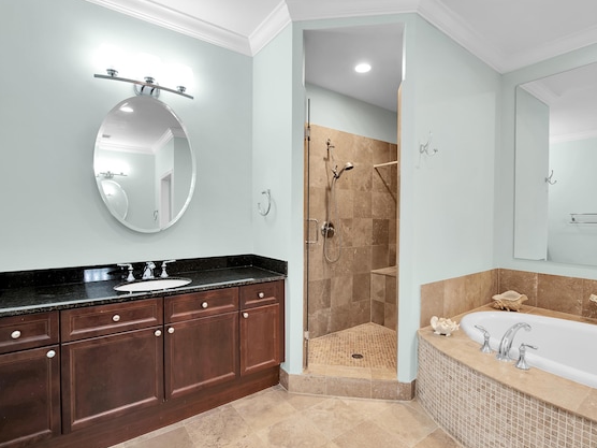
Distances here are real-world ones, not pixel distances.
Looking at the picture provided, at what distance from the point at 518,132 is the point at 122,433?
3.79 m

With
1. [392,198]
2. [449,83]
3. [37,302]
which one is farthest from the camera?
[392,198]

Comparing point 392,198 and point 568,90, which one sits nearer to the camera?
point 568,90

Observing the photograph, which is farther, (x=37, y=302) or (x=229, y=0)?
(x=229, y=0)

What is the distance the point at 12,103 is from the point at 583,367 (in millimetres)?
4030

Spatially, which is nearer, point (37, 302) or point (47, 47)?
point (37, 302)

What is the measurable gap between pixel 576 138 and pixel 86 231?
381cm

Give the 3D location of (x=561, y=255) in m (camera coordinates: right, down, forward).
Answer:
(2.23, 0.26, 2.52)

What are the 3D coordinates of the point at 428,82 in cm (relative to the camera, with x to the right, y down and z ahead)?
(95, -103, 220)

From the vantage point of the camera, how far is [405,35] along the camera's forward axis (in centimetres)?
211

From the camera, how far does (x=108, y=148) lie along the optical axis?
2165mm

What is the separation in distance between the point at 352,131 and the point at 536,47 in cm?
173

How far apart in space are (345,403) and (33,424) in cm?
174

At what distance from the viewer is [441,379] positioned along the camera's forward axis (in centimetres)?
189

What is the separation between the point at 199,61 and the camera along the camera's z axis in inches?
98.4

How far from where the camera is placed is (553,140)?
8.38 feet

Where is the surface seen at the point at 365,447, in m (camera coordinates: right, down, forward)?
(0.38, 1.26, 1.73)

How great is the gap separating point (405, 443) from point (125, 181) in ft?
8.06

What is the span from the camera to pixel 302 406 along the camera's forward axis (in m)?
2.13

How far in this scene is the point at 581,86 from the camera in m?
2.41

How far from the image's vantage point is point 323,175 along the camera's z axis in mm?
3162

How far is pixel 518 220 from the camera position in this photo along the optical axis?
9.03 ft

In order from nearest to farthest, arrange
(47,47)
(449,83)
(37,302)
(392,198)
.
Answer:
(37,302)
(47,47)
(449,83)
(392,198)
